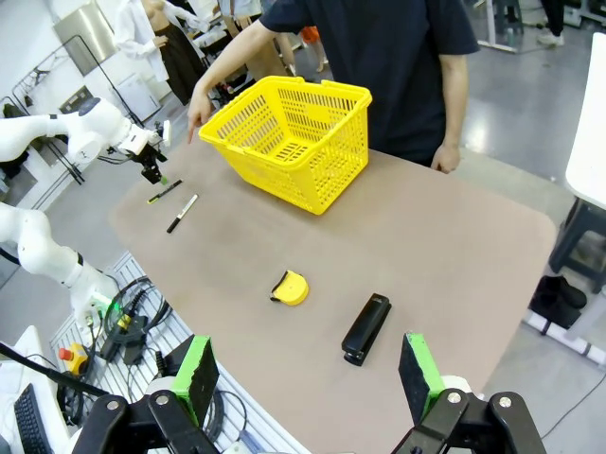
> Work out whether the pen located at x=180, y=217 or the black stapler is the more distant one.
pen
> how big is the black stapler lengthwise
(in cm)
12
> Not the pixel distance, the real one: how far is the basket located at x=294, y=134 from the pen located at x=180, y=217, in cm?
39
